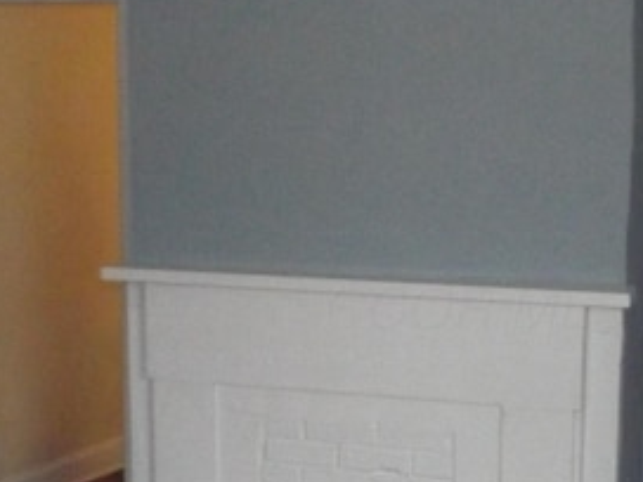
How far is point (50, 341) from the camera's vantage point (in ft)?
17.4

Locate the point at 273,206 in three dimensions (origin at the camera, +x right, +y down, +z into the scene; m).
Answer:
(-0.13, -0.09, 3.39)

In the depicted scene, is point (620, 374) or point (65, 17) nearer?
point (620, 374)

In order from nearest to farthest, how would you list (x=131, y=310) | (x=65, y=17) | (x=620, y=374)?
(x=620, y=374)
(x=131, y=310)
(x=65, y=17)

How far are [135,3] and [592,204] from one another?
1.41m

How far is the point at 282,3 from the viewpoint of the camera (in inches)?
132

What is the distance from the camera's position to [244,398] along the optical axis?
11.3 feet

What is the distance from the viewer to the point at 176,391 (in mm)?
3530

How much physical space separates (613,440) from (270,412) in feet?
3.16

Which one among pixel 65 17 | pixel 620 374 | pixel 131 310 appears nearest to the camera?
pixel 620 374

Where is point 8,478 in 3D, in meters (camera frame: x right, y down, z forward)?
(-1.24, 0.96, 5.02)

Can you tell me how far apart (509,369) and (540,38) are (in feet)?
2.80

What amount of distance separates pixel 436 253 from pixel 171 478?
1.04 m

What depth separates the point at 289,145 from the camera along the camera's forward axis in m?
3.36

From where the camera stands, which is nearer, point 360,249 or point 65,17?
point 360,249

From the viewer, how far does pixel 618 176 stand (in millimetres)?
3015

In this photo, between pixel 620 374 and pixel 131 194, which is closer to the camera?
pixel 620 374

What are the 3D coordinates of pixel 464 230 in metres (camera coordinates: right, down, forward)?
(0.38, -0.03, 3.18)

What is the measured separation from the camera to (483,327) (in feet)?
10.2

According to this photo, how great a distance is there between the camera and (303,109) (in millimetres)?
3339

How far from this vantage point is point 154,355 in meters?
3.54

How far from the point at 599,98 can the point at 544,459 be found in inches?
37.0

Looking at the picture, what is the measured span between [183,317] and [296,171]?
0.53 m
